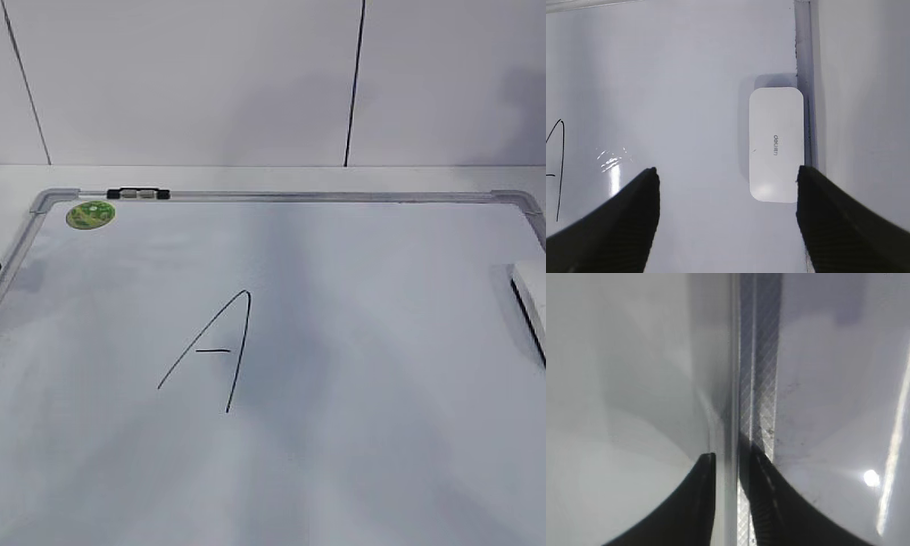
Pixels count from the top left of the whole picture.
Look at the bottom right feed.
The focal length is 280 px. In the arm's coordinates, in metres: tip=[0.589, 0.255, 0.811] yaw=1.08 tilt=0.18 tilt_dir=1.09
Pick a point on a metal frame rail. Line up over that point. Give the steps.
Metal frame rail: at (759, 358)
Where the gripper would land: (731, 474)
Error right in the picture ~ 0.012 m
Error up in the picture ~ 0.052 m
Picture right, in the arm's axes = (cos(yaw), sin(yaw)) = (cos(1.08), sin(1.08)) = (0.471, 0.882)
Picture up, in the arm's axes = (-sin(yaw), cos(yaw)) = (-0.882, 0.471)
Move = error right * picture right + error up * picture up = 0.012 * (0.471, 0.882) + 0.052 * (-0.882, 0.471) = (-0.040, 0.035) m
Target = tip + move = (0.589, 0.255) + (-0.040, 0.035) = (0.549, 0.290) m
Distance to move = sqrt((-0.040)**2 + 0.035**2) = 0.053 m
Lined up before the move (within 0.02 m)? 0.053 >= 0.02, so no
